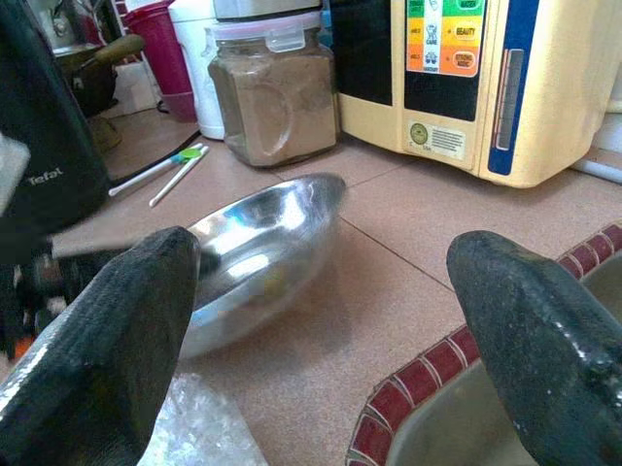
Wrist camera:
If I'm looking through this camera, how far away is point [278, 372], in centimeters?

The distance between the lens and point [278, 372] is 21.0cm.

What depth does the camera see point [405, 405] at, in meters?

The z-distance from the camera to point [405, 405] is 0.192m.

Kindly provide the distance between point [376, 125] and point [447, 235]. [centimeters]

From point [376, 125] to point [447, 235] it is 15.3cm.

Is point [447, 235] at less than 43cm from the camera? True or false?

true

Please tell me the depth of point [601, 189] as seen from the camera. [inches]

Point [601, 189] sits 12.7in from the camera.

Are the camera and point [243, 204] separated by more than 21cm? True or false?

true

